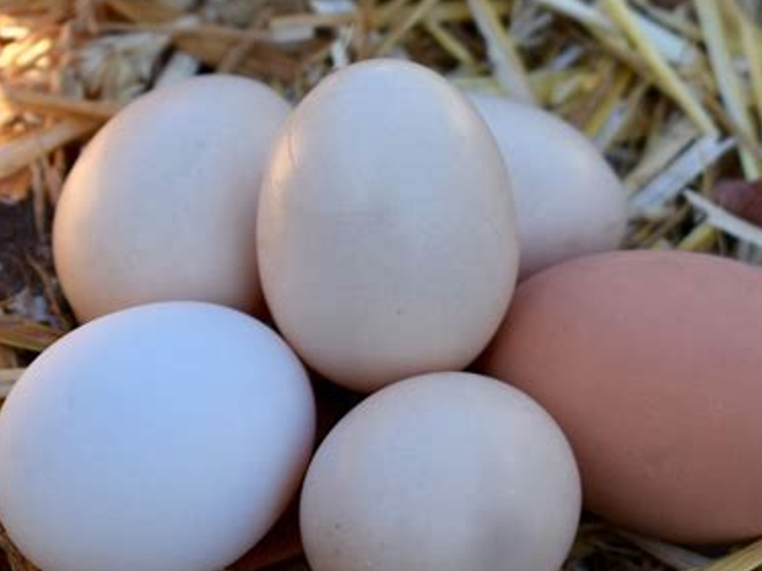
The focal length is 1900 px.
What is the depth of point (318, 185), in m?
0.281
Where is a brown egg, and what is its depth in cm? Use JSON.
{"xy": [683, 389], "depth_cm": 29.1}
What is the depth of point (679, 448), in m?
0.292
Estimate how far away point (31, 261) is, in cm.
33.3
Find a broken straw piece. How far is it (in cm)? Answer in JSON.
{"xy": [582, 9], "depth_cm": 38.9}
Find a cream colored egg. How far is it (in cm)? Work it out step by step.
Pixel: (385, 226)
Edges: (385, 59), (389, 381)
Size in the image = √((389 - 385)² + (381 - 59)²) = 322 px
Actual size ≈ 4.8 cm
Depth = focal length · actual size / size in the image = 1900 · 4.8 / 322 = 28.3 cm
